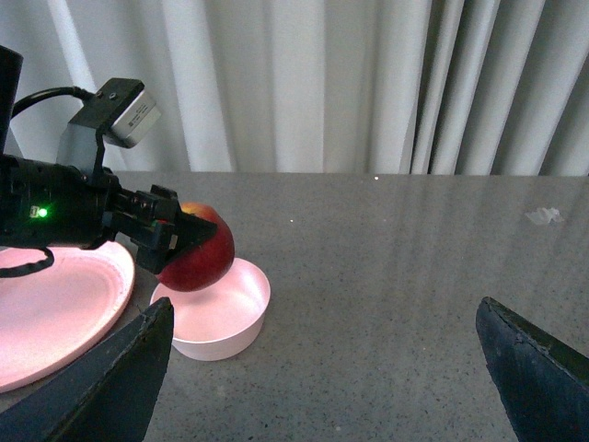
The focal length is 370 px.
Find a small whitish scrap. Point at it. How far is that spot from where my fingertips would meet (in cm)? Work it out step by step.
Where the fingertips would meet: pixel (323, 307), depth ≈ 10.0 cm
Small whitish scrap: pixel (543, 215), depth ≈ 59.8 cm
Forward = object depth - fingertip depth = 59.8 - 10.0 = 49.8 cm
Right of the fingertips ≈ 40.2 cm
Down from the fingertips ≈ -3.8 cm
Total distance = √(forward² + right² + down²) = √(49.8² + 40.2² + (-3.8)²) = 64.1 cm
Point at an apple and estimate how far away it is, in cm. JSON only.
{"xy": [203, 266], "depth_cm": 32.5}
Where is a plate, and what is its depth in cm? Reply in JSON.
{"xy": [58, 310], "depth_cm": 41.8}
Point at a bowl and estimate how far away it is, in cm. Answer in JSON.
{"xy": [217, 318], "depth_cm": 40.9}
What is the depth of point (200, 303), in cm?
42.8
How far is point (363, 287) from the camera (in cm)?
45.4
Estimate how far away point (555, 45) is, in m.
0.576
